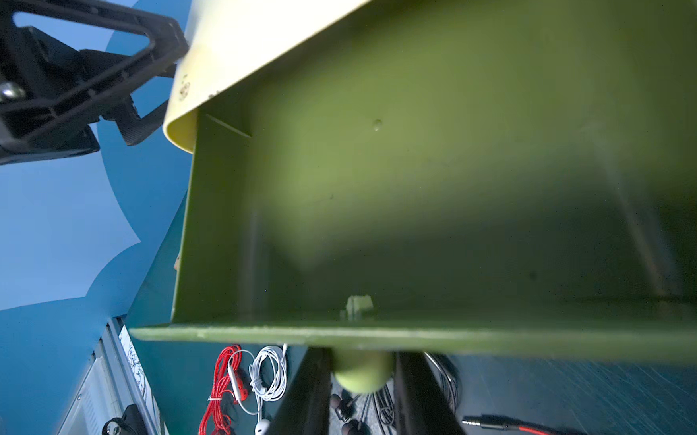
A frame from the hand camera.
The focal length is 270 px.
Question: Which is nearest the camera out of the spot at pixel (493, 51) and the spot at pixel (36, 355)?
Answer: the spot at pixel (493, 51)

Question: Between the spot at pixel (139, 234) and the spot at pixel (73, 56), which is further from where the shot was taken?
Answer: the spot at pixel (139, 234)

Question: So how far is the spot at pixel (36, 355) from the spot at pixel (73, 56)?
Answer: about 26.9 inches

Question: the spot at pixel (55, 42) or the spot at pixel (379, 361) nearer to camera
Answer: the spot at pixel (379, 361)

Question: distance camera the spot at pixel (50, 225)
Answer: about 18.4 inches

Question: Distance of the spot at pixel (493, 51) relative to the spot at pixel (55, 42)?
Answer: about 7.4 inches

